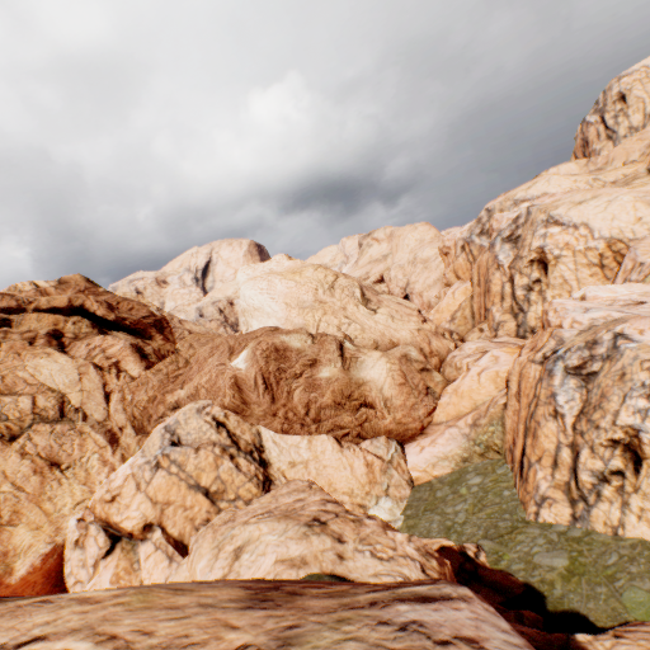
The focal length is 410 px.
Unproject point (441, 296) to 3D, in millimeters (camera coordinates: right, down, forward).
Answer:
(18760, -4481, 66127)

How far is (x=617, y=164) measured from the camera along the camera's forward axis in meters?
54.1

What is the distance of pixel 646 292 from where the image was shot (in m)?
26.6

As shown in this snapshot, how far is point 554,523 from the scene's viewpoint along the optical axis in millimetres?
18706

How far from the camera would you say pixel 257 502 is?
9.94m

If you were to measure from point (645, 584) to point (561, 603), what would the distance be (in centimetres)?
280

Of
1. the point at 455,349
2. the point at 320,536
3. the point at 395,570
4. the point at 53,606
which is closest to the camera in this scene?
the point at 53,606

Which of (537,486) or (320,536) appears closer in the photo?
(320,536)

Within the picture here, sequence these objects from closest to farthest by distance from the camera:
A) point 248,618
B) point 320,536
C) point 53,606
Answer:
1. point 248,618
2. point 53,606
3. point 320,536

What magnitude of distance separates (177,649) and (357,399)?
28580 millimetres

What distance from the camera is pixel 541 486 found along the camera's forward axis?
19.4 m

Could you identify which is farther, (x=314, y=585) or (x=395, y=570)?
(x=395, y=570)

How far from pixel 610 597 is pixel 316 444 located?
18.5m

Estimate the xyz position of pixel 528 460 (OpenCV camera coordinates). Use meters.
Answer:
(10.50, 7.02, 20.93)

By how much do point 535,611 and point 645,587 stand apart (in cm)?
370

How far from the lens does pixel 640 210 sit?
3373cm

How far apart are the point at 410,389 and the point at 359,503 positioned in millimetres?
9899

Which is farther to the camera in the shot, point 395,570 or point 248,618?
point 395,570

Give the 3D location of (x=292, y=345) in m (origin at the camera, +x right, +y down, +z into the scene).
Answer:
(-2.50, 1.67, 31.06)

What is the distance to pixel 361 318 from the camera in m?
38.7

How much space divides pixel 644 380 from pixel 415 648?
17996 mm

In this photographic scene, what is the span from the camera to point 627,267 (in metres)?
31.6

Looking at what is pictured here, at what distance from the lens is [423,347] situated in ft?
125
